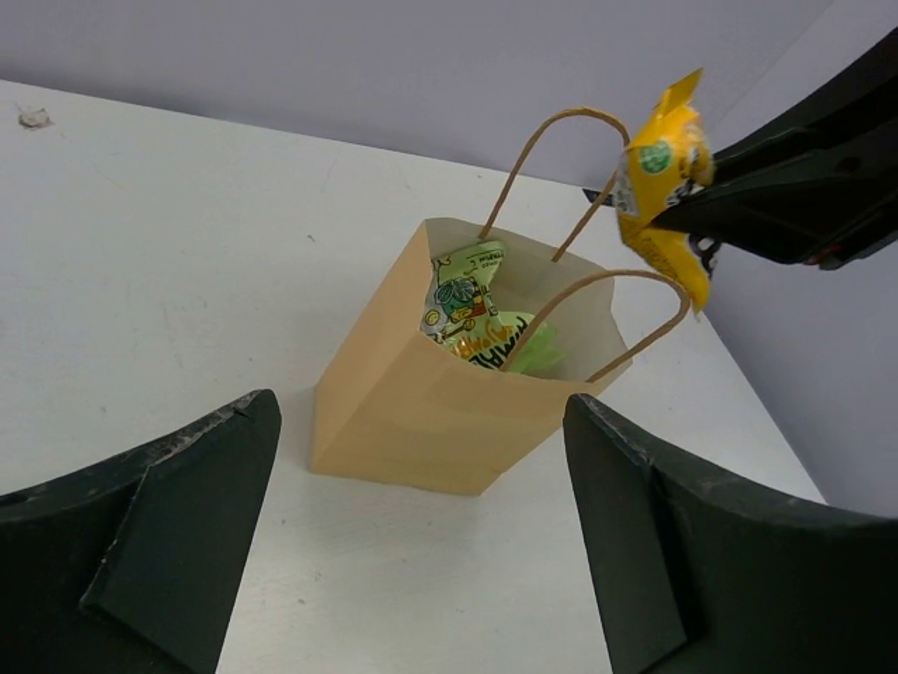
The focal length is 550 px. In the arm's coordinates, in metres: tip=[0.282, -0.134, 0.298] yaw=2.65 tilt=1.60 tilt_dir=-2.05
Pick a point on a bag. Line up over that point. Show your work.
Bag: pixel (413, 414)
Going straight down, the gripper lands at: (234, 636)
Error right in the image ≈ 0.058 m
Error up in the image ≈ 0.101 m
Image right, in the arm's axes = (cos(yaw), sin(yaw)) = (cos(2.65), sin(2.65)) = (-0.882, 0.472)
Image up, in the arm's axes = (-sin(yaw), cos(yaw)) = (-0.472, -0.882)
Move = error right · image right + error up · image up = 0.058 · (-0.882, 0.472) + 0.101 · (-0.472, -0.882) = (-0.099, -0.062) m
New position = tip + move = (0.282, -0.134) + (-0.099, -0.062) = (0.183, -0.196) m
Distance to move = √((-0.099)² + (-0.062)²) = 0.117 m
Lined up before the move (within 0.02 m)? 0.117 ≥ 0.02, so no
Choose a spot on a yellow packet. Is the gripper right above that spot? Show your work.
Yellow packet: pixel (668, 160)
Going straight down, the gripper lands at: (234, 636)
Error right in the image ≈ 0.095 m
Error up in the image ≈ 0.129 m
Image right, in the arm's axes = (cos(yaw), sin(yaw)) = (cos(2.65), sin(2.65)) = (-0.882, 0.472)
Image up, in the arm's axes = (-sin(yaw), cos(yaw)) = (-0.472, -0.882)
Move = error right · image right + error up · image up = 0.095 · (-0.882, 0.472) + 0.129 · (-0.472, -0.882) = (-0.145, -0.069) m
New position = tip + move = (0.282, -0.134) + (-0.145, -0.069) = (0.137, -0.203) m
Distance to move = √((-0.145)² + (-0.069)²) = 0.161 m
Lined up (within 0.02 m)? 0.161 ≥ 0.02, so no
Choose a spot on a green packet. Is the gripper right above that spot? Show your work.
Green packet: pixel (463, 319)
Going straight down, the gripper lands at: (234, 636)
Error right in the image ≈ 0.077 m
Error up in the image ≈ 0.161 m
Image right, in the arm's axes = (cos(yaw), sin(yaw)) = (cos(2.65), sin(2.65)) = (-0.882, 0.472)
Image up, in the arm's axes = (-sin(yaw), cos(yaw)) = (-0.472, -0.882)
Move = error right · image right + error up · image up = 0.077 · (-0.882, 0.472) + 0.161 · (-0.472, -0.882) = (-0.144, -0.106) m
New position = tip + move = (0.282, -0.134) + (-0.144, -0.106) = (0.138, -0.240) m
Distance to move = √((-0.144)² + (-0.106)²) = 0.179 m
Lined up (within 0.02 m)? 0.179 ≥ 0.02, so no
